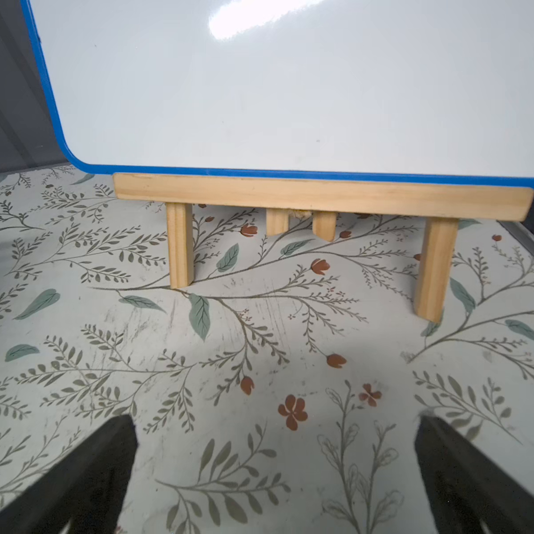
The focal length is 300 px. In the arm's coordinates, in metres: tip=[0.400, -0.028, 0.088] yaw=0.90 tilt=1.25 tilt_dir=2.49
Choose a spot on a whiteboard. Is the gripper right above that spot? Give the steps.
Whiteboard: at (325, 92)
Going straight down, the gripper lands at: (289, 489)
Error right in the image ≈ 0.023 m
Error up in the image ≈ 0.118 m
Image right, in the arm's axes = (cos(yaw), sin(yaw)) = (cos(0.90), sin(0.90)) = (0.622, 0.783)
Image up, in the arm's axes = (-sin(yaw), cos(yaw)) = (-0.783, 0.622)
Move = error right × image right + error up × image up = 0.023 × (0.622, 0.783) + 0.118 × (-0.783, 0.622) = (-0.078, 0.091) m
New position = tip + move = (0.400, -0.028) + (-0.078, 0.091) = (0.322, 0.063) m
Length of the move = √((-0.078)² + 0.091²) = 0.120 m
Lined up (within 0.02 m)? 0.120 ≥ 0.02, so no
